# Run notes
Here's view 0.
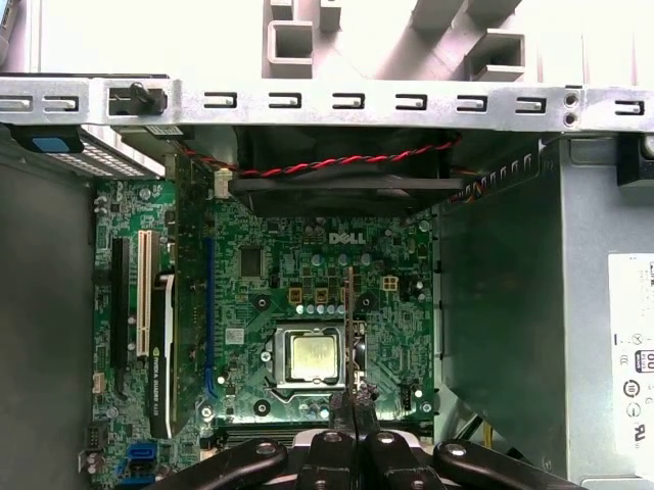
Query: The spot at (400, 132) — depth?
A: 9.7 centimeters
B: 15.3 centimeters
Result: B
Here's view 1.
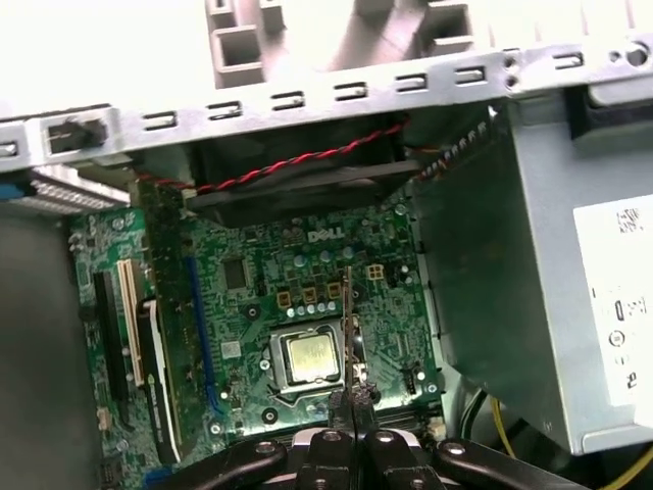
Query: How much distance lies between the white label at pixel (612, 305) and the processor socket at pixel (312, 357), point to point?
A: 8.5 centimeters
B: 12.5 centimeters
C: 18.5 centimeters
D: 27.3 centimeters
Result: C
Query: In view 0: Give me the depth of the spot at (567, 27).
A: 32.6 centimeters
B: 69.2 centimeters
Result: A
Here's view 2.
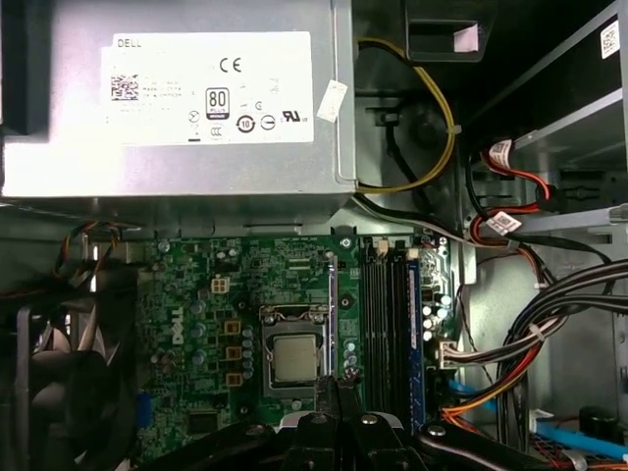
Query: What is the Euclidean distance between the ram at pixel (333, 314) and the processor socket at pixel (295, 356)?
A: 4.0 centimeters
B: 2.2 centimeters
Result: A
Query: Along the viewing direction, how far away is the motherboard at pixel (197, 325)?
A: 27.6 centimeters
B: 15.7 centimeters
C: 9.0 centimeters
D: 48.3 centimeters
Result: A
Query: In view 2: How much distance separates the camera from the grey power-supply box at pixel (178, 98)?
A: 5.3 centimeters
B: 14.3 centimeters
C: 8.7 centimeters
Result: B
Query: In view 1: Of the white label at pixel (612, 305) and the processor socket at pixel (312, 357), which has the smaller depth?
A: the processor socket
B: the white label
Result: B
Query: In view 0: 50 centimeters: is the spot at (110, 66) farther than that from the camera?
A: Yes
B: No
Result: B
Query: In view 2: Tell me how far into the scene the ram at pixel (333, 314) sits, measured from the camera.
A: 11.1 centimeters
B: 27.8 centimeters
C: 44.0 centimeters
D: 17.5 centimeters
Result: B
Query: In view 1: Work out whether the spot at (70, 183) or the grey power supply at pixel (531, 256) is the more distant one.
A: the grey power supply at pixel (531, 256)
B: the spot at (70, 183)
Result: B
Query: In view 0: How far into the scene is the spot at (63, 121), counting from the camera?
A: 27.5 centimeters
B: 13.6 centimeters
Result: B
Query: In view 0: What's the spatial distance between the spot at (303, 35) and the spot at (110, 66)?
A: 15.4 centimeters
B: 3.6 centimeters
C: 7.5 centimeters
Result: A
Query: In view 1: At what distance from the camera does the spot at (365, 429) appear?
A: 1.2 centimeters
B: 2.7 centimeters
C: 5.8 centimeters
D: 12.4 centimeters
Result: D
